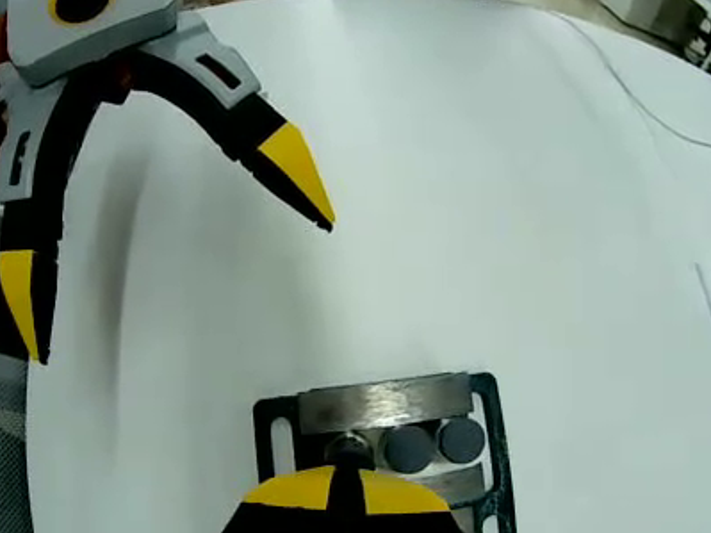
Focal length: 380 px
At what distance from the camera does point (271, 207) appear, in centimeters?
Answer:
About 25.3 centimeters from the camera.
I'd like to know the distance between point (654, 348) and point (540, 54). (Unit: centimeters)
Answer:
Estimated: 35.2 centimeters.
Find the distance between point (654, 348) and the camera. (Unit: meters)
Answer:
It's about 0.215 meters away.
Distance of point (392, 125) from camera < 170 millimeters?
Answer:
no
